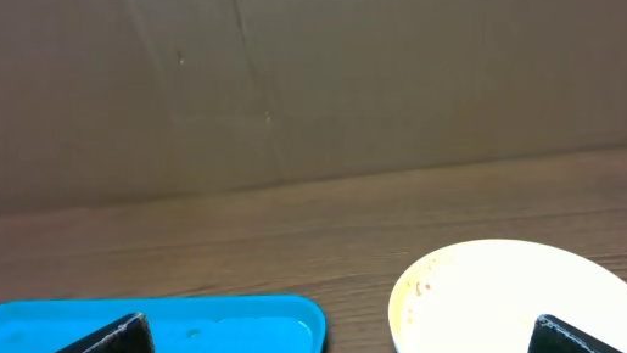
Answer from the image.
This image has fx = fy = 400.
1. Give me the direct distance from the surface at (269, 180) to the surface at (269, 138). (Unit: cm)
7.5
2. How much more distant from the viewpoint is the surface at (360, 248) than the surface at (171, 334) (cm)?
7.4
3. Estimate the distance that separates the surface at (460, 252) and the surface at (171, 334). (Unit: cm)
28.5
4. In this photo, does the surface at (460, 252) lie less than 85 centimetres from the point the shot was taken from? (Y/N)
Y
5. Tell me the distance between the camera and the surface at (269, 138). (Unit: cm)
63.5
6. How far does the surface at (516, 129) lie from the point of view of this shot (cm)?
57.8
